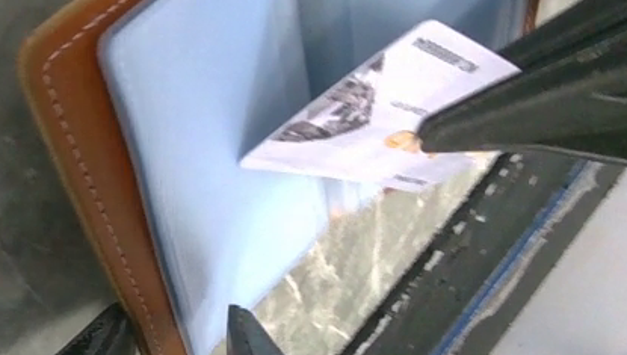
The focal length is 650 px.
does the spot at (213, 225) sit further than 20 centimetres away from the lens nope
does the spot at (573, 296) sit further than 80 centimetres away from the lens nope
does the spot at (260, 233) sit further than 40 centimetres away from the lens nope
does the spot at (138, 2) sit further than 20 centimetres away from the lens nope
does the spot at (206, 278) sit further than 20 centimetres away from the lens nope
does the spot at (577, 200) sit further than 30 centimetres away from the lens yep
